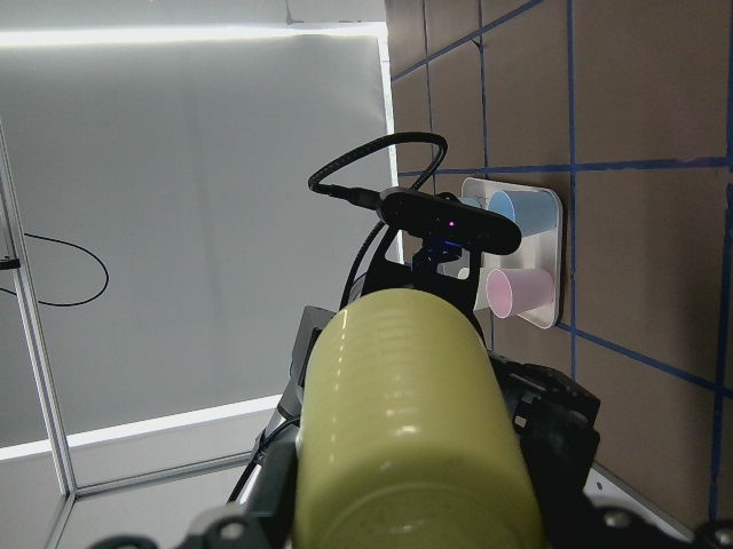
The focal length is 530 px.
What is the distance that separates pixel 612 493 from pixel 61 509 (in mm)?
1240

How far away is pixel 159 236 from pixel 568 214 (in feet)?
5.264

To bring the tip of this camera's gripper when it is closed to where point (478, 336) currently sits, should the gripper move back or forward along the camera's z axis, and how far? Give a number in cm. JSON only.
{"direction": "forward", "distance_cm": 2.4}

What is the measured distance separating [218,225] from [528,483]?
6.584ft

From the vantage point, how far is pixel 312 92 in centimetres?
203.4

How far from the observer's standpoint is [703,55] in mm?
525

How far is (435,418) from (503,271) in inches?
27.89

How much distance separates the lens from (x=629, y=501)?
704 mm

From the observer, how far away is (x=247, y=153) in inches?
78.86

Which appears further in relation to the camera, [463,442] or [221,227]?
[221,227]

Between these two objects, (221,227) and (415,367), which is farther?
(221,227)

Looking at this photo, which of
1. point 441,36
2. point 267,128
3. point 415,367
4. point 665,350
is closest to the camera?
point 415,367

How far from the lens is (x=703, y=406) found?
0.584 metres

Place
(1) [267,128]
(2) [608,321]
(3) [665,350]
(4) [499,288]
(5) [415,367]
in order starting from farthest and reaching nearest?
(1) [267,128] → (4) [499,288] → (2) [608,321] → (3) [665,350] → (5) [415,367]

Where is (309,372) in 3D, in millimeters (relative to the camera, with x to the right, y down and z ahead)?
(-19, 32, 172)

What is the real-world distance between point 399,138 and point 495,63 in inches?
23.58

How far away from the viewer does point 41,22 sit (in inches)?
68.74

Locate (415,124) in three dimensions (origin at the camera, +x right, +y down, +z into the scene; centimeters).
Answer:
(10.9, -35.4, 125.2)

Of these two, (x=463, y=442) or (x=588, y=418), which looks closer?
(x=463, y=442)

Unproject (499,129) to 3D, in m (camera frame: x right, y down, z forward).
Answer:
(0.223, -0.246, 0.905)

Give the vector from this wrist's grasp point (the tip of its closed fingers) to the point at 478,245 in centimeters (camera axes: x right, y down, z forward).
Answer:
(5.3, -7.5, 15.4)

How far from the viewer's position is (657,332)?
2.082ft

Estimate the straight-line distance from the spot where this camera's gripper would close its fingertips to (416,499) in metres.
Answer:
0.048

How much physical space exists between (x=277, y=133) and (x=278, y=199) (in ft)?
0.820

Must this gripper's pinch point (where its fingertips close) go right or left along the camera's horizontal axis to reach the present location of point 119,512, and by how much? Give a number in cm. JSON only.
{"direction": "left", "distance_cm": 61.6}

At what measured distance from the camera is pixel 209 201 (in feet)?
6.542

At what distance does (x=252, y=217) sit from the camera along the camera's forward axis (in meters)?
2.051
